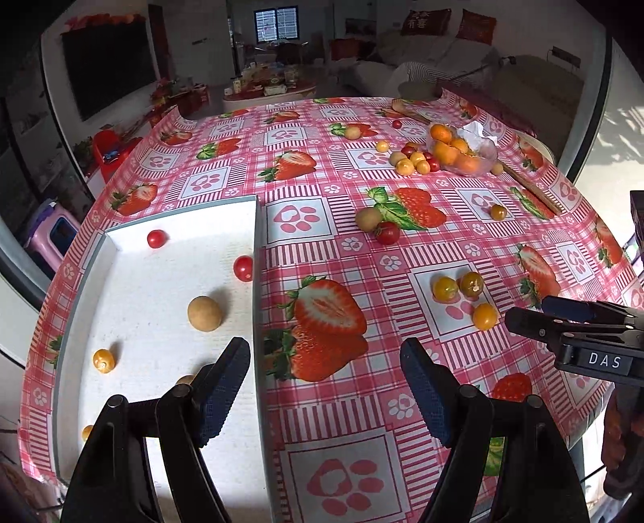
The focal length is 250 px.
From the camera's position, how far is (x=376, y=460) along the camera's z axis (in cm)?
12.7

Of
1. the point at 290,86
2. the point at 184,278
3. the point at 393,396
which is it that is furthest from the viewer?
the point at 290,86

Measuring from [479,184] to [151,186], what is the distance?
0.531 metres

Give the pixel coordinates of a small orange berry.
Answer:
(104, 360)

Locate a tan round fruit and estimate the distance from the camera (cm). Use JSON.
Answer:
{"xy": [204, 313], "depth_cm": 16.6}

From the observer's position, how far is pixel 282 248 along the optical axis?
0.233m

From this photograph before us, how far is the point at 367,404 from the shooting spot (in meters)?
0.151

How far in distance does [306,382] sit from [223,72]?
5.029 metres

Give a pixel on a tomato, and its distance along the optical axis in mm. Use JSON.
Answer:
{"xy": [387, 232], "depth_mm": 219}

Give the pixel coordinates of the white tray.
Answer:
(251, 247)

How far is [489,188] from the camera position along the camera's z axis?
306 millimetres

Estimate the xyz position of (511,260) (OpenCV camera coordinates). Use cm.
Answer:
(21.1, -1.7, 22.3)

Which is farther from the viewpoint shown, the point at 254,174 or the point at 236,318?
the point at 254,174

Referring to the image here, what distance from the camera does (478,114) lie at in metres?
0.446

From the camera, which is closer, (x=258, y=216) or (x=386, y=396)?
(x=386, y=396)

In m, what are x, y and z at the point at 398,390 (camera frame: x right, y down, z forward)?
(0.052, 0.081, 0.156)

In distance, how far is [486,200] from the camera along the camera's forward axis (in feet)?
0.936

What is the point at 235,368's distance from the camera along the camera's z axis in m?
0.094

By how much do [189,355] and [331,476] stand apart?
0.447 ft

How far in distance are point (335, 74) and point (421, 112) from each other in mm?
3215

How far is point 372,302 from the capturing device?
19.9 cm
